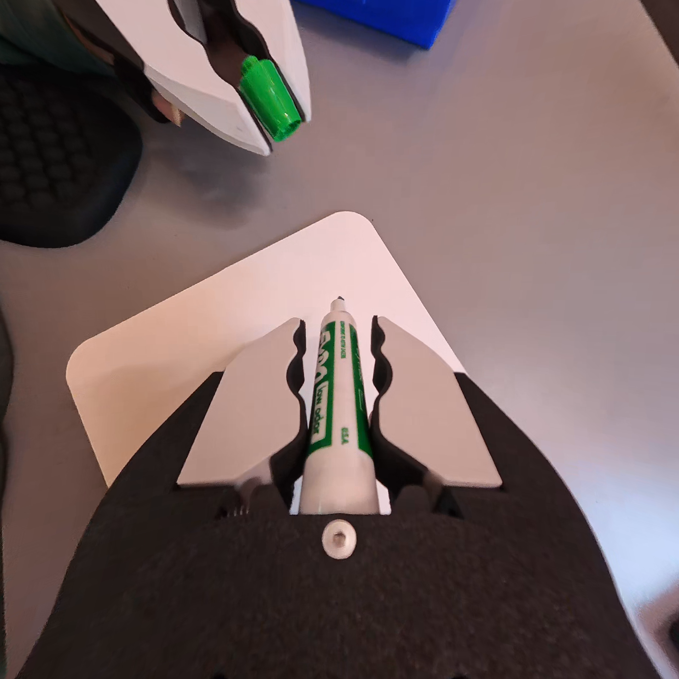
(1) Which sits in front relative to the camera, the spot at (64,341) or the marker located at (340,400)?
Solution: The marker located at (340,400).
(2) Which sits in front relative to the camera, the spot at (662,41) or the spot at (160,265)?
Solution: The spot at (160,265).
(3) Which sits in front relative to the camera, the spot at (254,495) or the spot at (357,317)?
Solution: The spot at (254,495).
